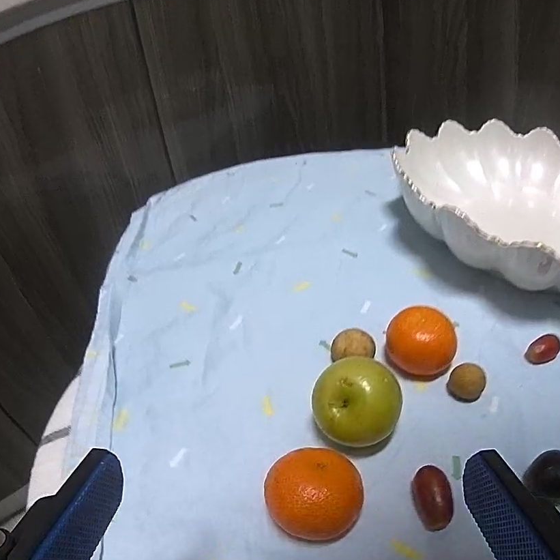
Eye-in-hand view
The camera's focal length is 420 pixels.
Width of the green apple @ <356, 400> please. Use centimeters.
Approx. 4.8 cm.

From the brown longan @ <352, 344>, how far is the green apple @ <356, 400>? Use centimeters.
Approx. 6.1 cm.

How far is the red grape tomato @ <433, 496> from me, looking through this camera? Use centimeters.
Approx. 18.5 cm.

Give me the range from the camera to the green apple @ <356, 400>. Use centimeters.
Approx. 20.4 cm.

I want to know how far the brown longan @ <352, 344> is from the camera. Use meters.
Approx. 0.258 m.

